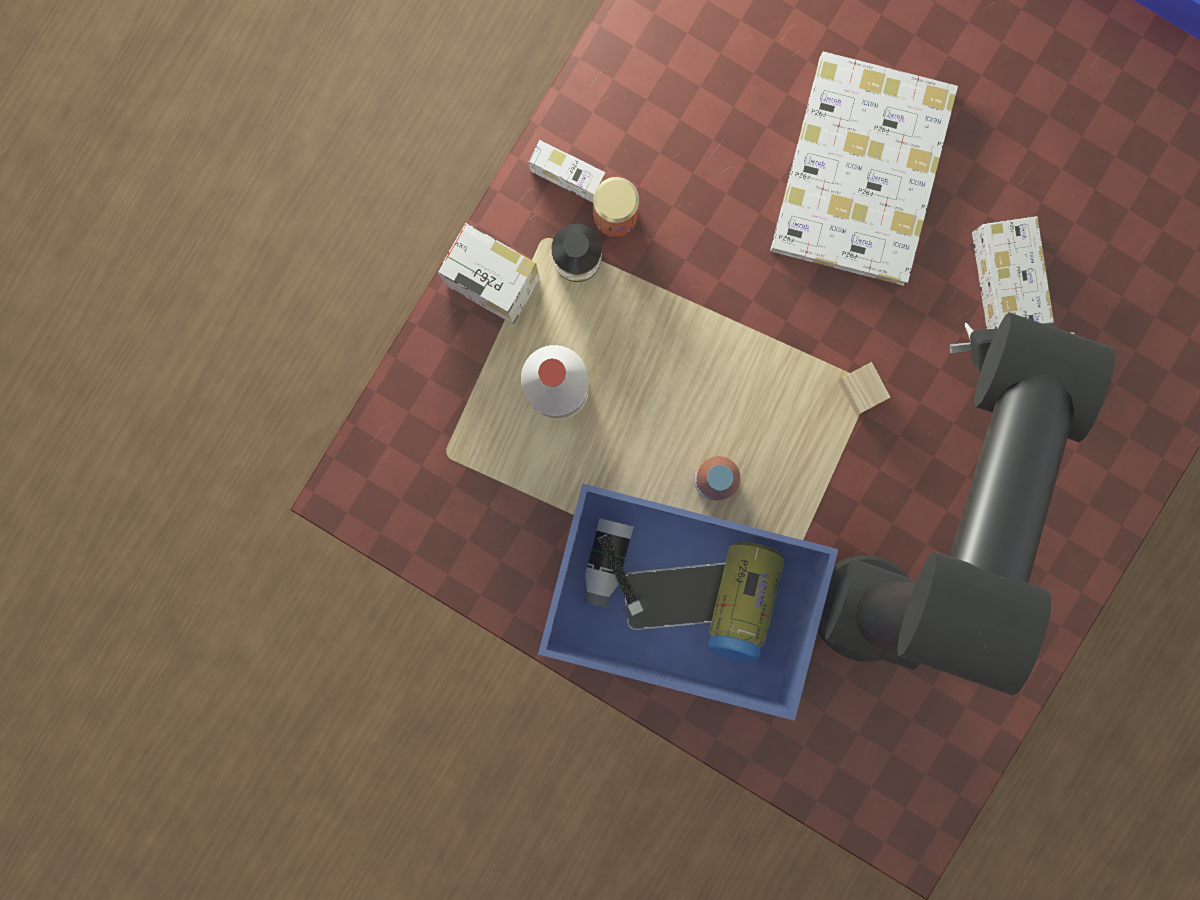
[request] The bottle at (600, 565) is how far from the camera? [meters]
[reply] 2.53
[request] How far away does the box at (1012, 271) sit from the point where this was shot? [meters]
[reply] 2.51
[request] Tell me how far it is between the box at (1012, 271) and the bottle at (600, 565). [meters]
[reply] 0.60
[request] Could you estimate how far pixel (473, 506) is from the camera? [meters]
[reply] 2.58
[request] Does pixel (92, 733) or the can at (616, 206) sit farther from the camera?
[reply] pixel (92, 733)
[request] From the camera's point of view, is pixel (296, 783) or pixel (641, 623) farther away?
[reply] pixel (296, 783)
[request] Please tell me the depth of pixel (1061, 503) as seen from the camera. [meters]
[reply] 2.58
